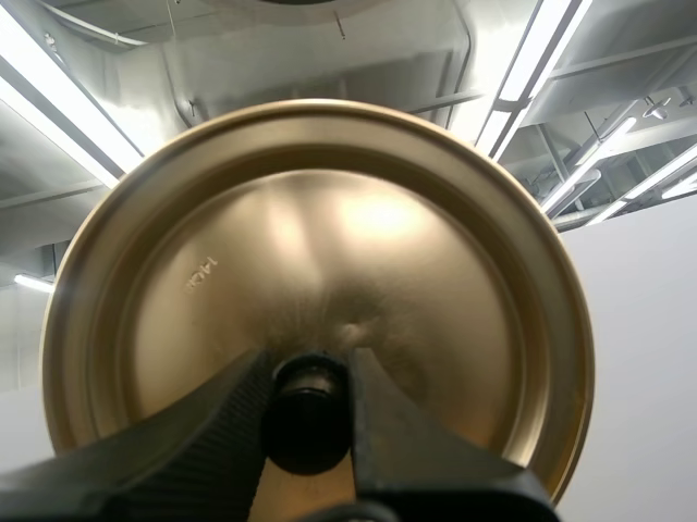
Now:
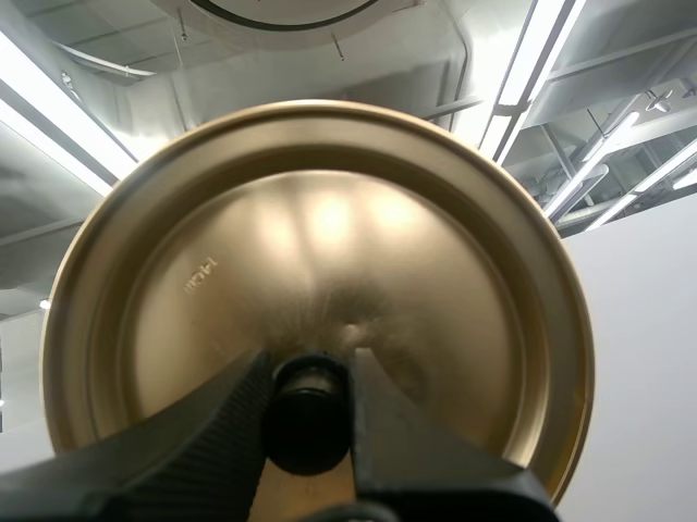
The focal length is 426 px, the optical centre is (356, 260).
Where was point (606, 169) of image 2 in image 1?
[598, 174]
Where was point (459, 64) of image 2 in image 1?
[461, 55]
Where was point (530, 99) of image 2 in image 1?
[531, 96]
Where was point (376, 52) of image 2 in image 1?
[378, 37]
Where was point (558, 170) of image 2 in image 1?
[551, 172]
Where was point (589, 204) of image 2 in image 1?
[579, 209]
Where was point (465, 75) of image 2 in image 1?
[467, 67]
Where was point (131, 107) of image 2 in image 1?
[119, 76]
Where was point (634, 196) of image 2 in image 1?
[624, 202]
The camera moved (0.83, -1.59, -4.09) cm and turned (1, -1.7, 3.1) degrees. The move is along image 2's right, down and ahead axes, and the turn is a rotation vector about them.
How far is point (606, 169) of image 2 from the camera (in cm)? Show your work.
Match in image 1: (598, 174)
Lens distortion: small
Without the rotation = (598, 174) rotated by (-1, 1.7, -3.1) degrees = (609, 167)
Parallax in x = 609 - 606 = 3 px, too small to triangulate
Estimated depth ≈ 424.8 cm
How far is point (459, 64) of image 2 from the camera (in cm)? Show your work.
Match in image 1: (461, 55)
Lens distortion: small
Without the rotation = (461, 55) rotated by (-1, 1.7, -3.1) degrees = (462, 57)
Parallax in y = 57 - 64 = -7 px, too small to triangulate
Estimated depth ≈ 196.7 cm
